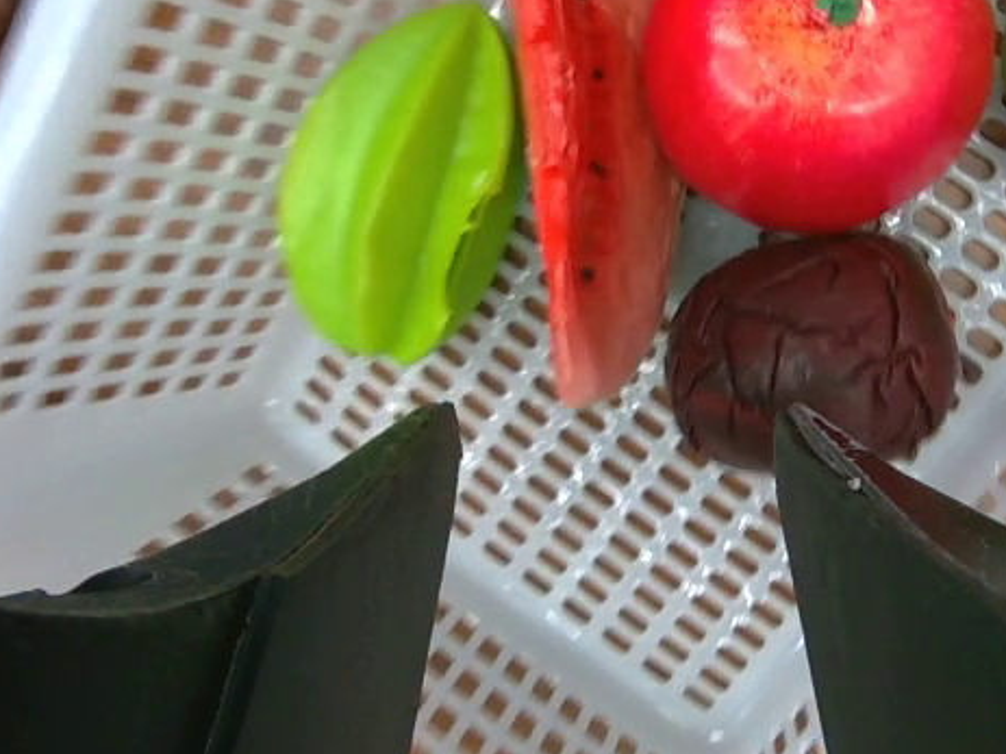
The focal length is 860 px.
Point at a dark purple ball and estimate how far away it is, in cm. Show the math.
Position in the image: (809, 342)
Edge pixels: (666, 362), (954, 338)
Size in the image = √((954 - 666)² + (362 - 338)²) = 289 px
Actual size ≈ 6.6 cm
Depth = focal length · actual size / size in the image = 860 · 6.6 / 289 = 19.6 cm
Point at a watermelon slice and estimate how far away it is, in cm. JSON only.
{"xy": [581, 88], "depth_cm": 18.7}
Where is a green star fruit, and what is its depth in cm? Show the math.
Position in the image: (396, 183)
Edge pixels: (339, 347), (472, 0)
Size in the image = √((472 - 339)² + (347 - 0)²) = 372 px
Actual size ≈ 9.7 cm
Depth = focal length · actual size / size in the image = 860 · 9.7 / 372 = 22.4 cm
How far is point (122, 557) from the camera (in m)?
0.227
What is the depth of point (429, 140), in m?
0.209
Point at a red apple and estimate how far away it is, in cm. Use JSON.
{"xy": [820, 44], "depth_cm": 16.5}
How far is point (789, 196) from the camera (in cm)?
18.3
